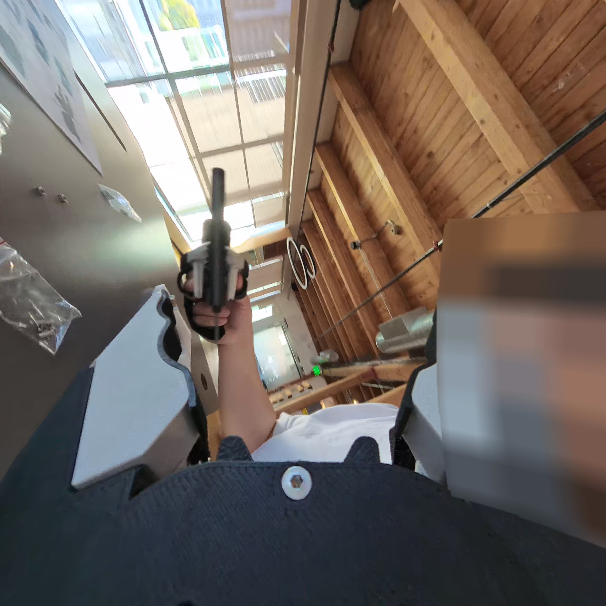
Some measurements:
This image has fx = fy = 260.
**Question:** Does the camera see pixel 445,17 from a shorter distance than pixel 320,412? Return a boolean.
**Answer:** false

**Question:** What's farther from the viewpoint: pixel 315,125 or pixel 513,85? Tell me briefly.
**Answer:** Pixel 315,125.

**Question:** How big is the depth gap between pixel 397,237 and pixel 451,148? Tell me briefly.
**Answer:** 126 cm.

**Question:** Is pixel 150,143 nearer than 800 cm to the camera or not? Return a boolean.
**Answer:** true

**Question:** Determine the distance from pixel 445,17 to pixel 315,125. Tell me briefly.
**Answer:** Roughly 243 cm in a straight line.

